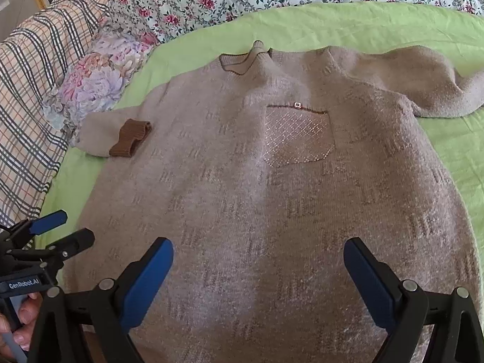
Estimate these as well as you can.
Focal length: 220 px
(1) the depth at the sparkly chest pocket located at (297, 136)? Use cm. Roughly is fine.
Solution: Around 23 centimetres.
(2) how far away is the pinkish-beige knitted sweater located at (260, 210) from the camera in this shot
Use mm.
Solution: Approximately 198 millimetres.
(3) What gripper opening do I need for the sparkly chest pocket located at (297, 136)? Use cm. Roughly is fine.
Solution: Probably around 8 centimetres.
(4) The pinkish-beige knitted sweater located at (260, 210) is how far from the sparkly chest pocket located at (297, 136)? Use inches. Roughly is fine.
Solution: roughly 4 inches
